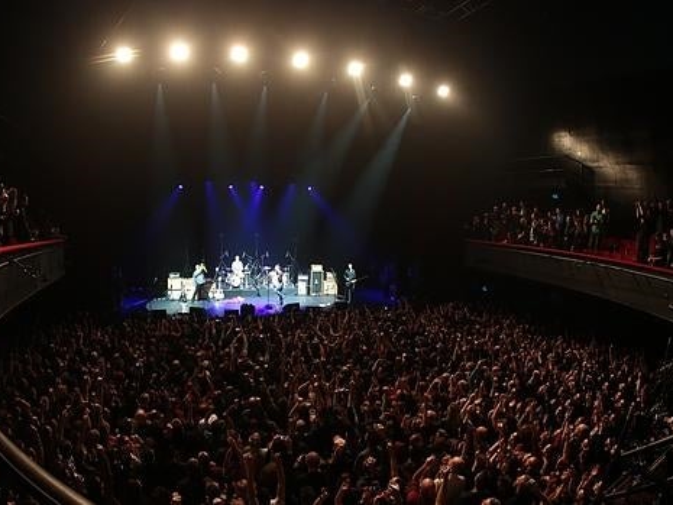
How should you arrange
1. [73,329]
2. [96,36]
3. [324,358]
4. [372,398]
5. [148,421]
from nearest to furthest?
[148,421], [372,398], [324,358], [73,329], [96,36]

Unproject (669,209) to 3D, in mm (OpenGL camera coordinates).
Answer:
(6802, 887, -12021)

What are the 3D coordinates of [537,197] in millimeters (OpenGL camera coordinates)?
(6736, 1843, -19555)

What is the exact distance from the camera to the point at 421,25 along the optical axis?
757 inches

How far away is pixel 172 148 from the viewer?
1977cm

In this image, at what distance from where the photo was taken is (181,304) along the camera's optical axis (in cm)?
1792

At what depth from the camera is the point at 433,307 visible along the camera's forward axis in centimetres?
1618

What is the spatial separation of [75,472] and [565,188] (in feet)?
56.3

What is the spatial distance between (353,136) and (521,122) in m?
5.92

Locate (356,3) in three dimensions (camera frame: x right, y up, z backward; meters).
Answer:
(0.59, 7.36, -17.06)

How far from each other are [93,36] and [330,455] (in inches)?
556

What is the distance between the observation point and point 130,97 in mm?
17883

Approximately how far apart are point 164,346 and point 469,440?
5747mm

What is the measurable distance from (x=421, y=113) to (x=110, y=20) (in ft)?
35.1

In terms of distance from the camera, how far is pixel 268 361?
354 inches

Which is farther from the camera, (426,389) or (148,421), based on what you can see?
(426,389)

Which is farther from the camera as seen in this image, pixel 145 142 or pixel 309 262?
pixel 309 262

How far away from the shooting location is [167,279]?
2000 centimetres

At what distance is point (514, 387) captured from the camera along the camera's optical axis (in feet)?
26.2

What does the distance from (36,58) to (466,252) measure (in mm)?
14032

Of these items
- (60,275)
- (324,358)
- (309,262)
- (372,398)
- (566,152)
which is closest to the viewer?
(372,398)

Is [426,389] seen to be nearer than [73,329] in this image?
Yes

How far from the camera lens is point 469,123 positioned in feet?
69.3
